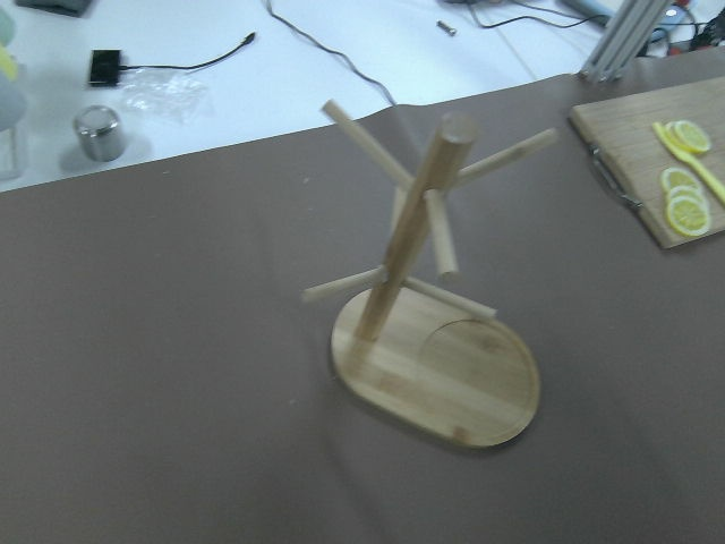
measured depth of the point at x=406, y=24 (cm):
97.7
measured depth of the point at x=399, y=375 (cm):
51.6
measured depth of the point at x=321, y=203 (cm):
61.7
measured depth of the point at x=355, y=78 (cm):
88.3
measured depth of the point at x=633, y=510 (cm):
49.5
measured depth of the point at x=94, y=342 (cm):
49.5
